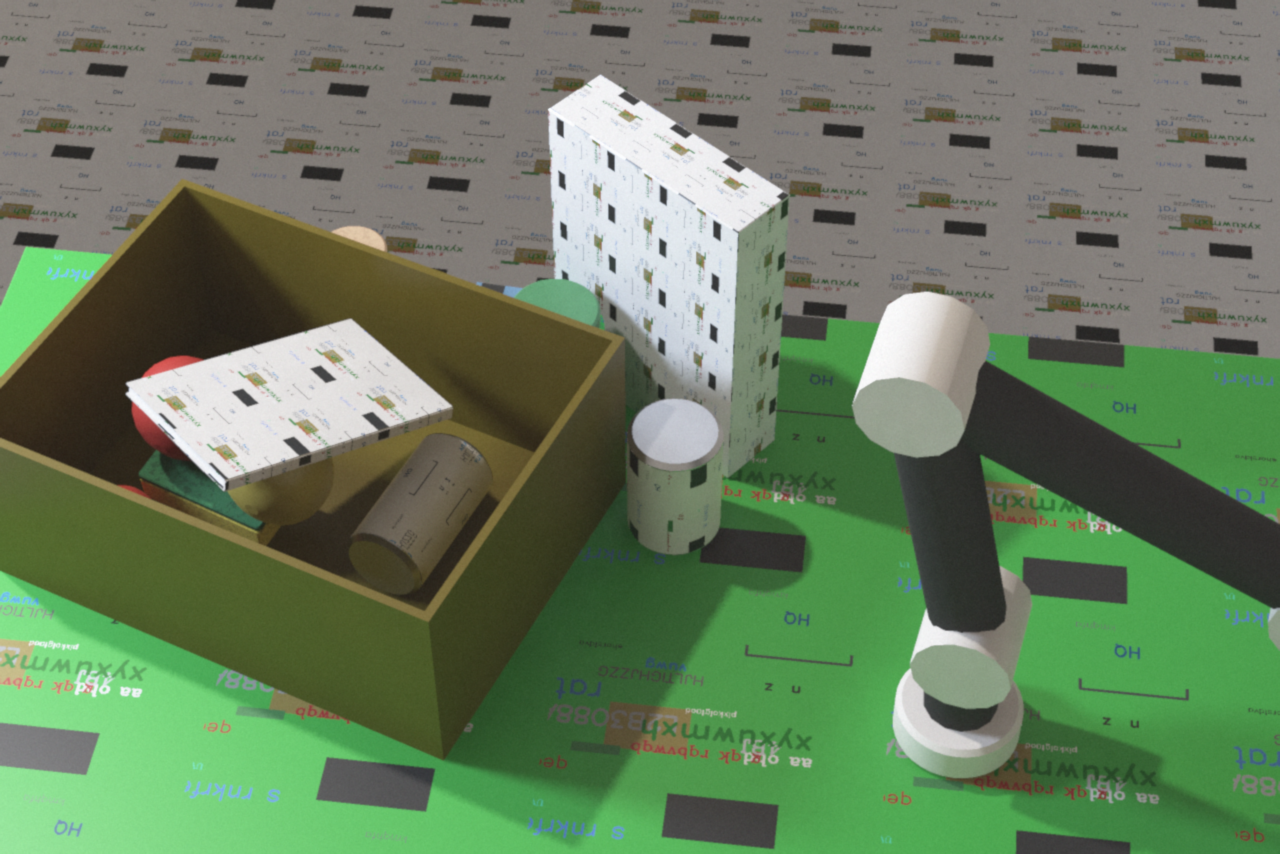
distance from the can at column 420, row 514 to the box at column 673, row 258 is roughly 0.3 m
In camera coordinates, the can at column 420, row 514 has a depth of 1.8 m.
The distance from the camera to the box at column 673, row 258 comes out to 1.8 m.
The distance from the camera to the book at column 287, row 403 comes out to 1.8 m.
